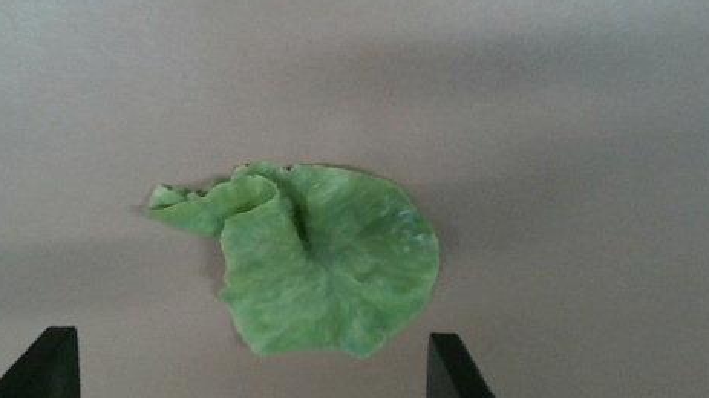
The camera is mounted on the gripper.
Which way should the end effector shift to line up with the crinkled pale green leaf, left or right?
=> right
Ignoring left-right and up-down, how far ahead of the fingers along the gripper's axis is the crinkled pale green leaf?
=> approximately 149 mm
